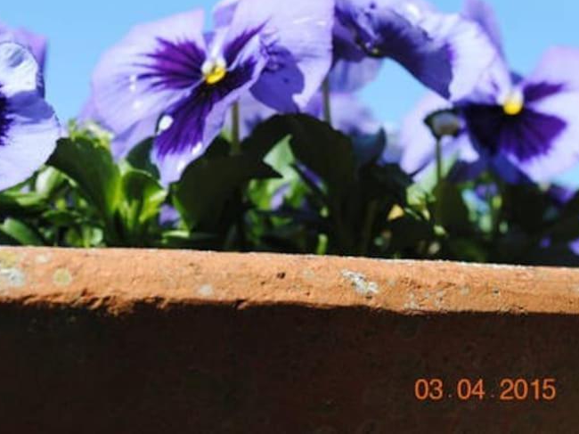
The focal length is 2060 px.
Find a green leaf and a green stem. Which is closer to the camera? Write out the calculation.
Green leaf: at (216, 185), depth: about 50.0 cm
Green stem: at (438, 175), depth: about 56.6 cm
Comparison: 50.0 < 56.6
Closer: green leaf
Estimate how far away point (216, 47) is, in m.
0.50
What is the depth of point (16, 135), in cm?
44.8
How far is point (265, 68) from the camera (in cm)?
49.6
